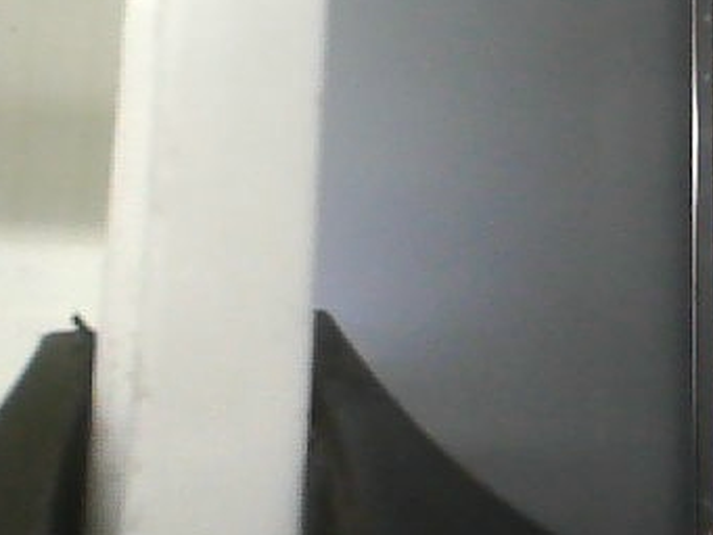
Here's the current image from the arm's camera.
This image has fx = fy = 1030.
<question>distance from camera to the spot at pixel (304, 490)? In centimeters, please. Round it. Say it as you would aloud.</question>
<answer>Nine centimetres.</answer>
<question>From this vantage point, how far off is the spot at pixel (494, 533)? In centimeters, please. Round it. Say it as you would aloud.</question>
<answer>Eight centimetres.</answer>
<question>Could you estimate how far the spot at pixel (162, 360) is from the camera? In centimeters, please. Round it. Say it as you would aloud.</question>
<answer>Nine centimetres.</answer>
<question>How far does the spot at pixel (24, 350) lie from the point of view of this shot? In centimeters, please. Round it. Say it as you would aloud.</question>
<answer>Thirty centimetres.</answer>
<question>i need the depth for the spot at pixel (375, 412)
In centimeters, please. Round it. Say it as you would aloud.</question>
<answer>Ten centimetres.</answer>
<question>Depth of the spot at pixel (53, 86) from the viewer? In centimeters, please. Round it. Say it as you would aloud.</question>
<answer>Thirty-two centimetres.</answer>
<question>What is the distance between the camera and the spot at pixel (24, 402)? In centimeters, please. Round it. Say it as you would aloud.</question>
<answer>Ten centimetres.</answer>
